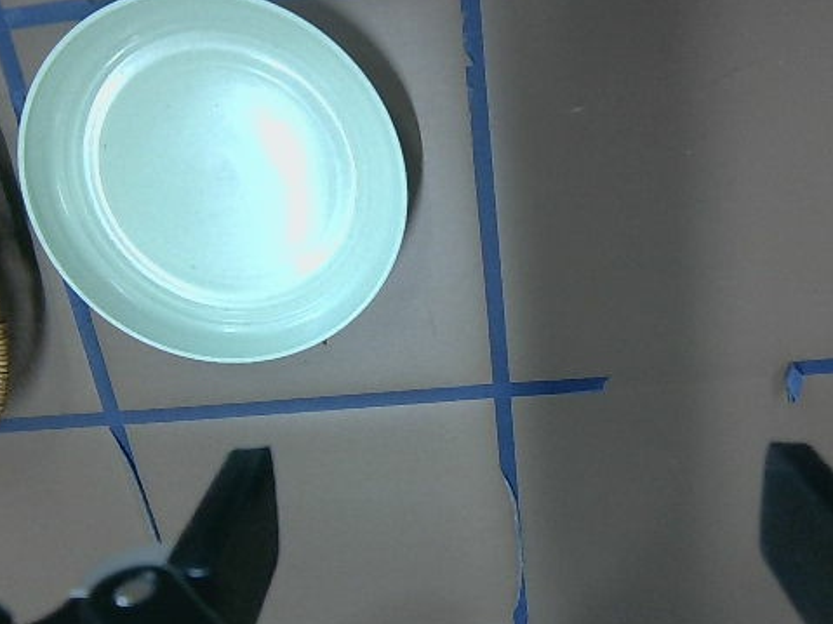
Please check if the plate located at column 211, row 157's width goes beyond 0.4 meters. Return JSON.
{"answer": false}
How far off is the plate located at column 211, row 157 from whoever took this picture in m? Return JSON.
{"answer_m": 0.422}
